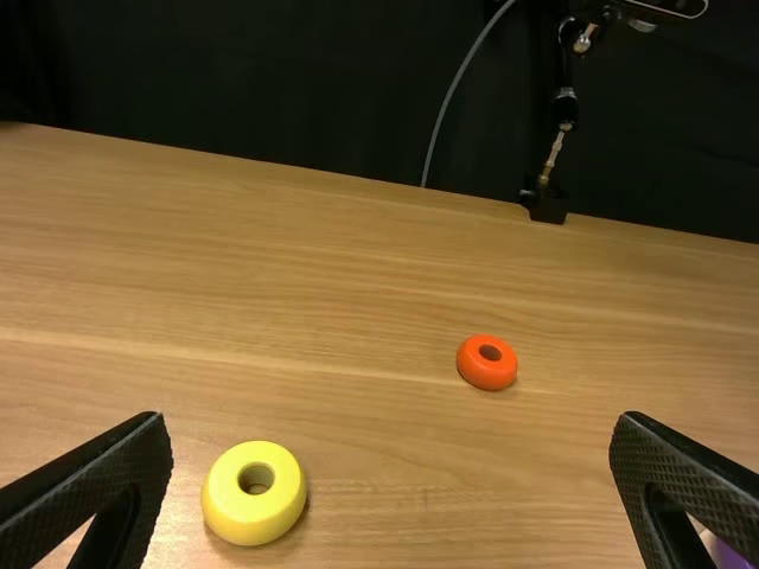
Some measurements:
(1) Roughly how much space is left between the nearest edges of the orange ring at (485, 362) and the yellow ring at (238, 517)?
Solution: ~13.8 cm
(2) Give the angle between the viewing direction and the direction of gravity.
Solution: ~56°
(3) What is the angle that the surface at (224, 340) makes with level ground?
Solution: ~0°
